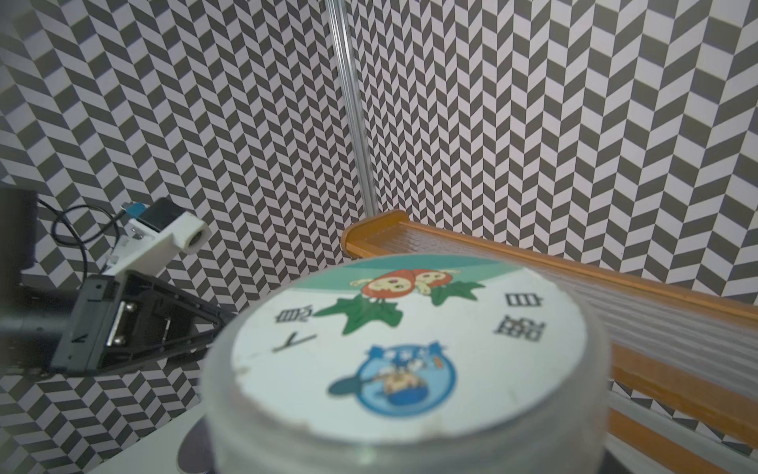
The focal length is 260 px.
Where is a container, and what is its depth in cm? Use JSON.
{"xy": [409, 362], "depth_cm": 6.0}
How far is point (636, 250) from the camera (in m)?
0.365
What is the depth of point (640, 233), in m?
0.356
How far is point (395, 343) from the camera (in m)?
0.066
